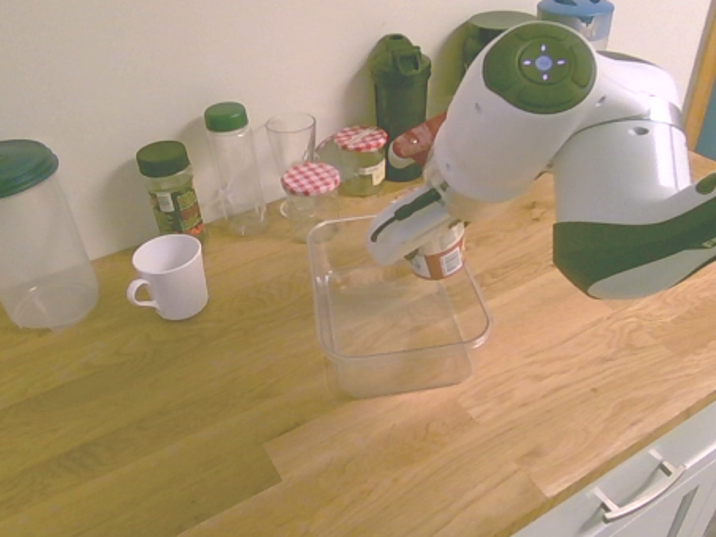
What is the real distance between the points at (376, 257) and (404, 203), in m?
0.065
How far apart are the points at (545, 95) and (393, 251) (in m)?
0.214
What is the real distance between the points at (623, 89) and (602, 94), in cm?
2.3
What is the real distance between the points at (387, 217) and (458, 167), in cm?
9.2
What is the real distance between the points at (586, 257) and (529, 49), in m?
0.142
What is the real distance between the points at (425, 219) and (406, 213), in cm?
2.6
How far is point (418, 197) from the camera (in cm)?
53.6
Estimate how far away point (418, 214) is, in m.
0.548
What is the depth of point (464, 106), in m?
0.427
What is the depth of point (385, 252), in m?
0.563
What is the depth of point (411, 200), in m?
0.551
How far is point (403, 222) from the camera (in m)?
0.544
